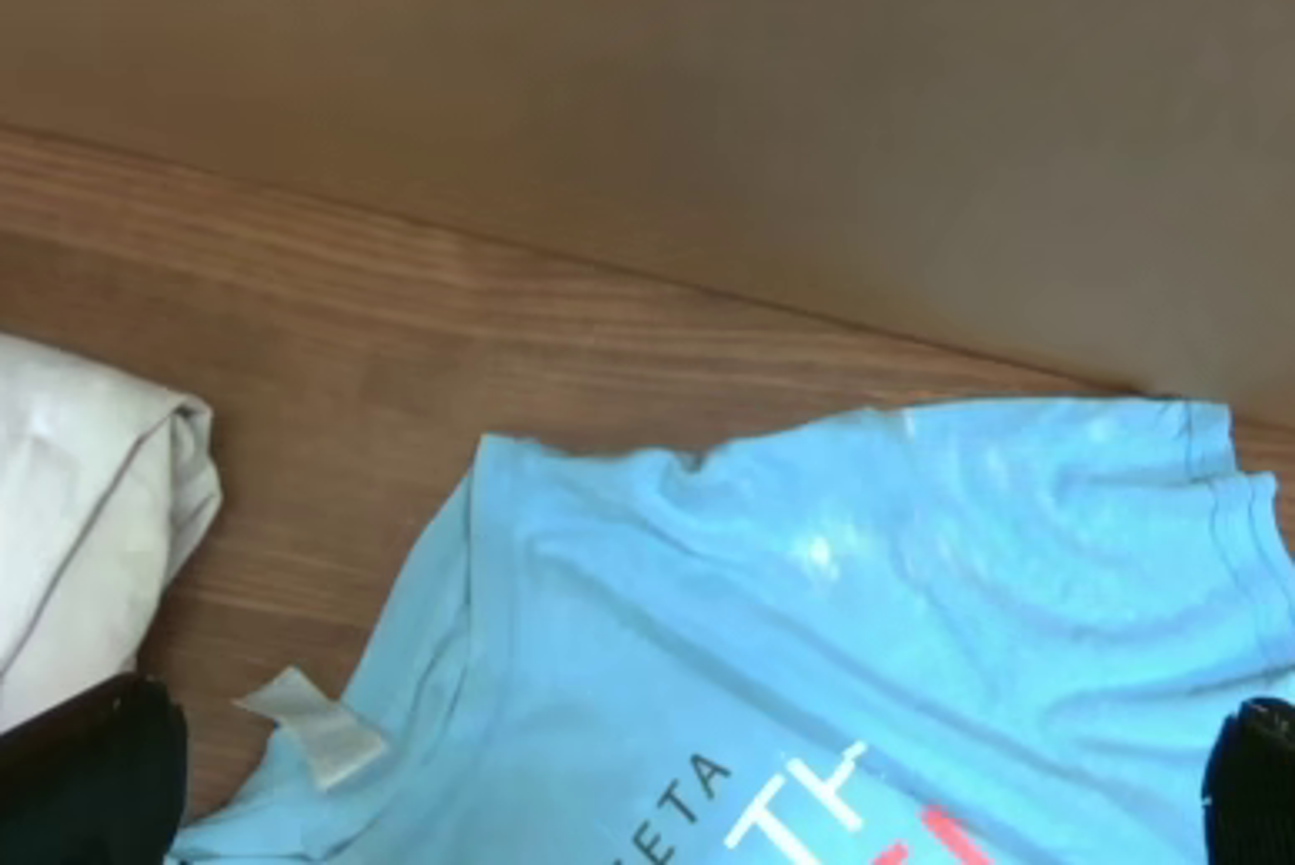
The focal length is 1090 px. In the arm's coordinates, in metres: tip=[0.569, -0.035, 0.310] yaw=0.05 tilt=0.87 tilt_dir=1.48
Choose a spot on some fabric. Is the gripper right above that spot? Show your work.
Fabric: pixel (802, 686)
Where the gripper would land: (560, 790)
Offset right in the image ≈ 0.087 m
Offset up in the image ≈ 0.037 m
Image right, in the arm's axes = (cos(yaw), sin(yaw)) = (cos(0.05), sin(0.05)) = (0.999, 0.050)
Image up, in the arm's axes = (-sin(yaw), cos(yaw)) = (-0.050, 0.999)
Move = offset right × image right + offset up × image up = 0.087 × (0.999, 0.050) + 0.037 × (-0.050, 0.999) = (0.085, 0.041) m
Target = tip + move = (0.569, -0.035) + (0.085, 0.041) = (0.654, 0.006) m
Length of the move = √(0.085² + 0.041²) = 0.094 m
Lined up (within 0.02 m)? 0.094 ≥ 0.02, so no
